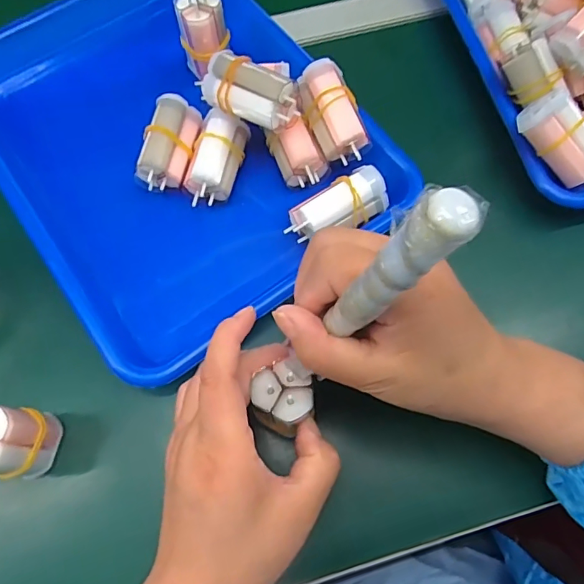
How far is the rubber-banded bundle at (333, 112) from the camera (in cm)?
33.7
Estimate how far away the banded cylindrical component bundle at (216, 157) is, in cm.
35.1
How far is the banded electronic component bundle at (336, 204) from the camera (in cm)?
33.1
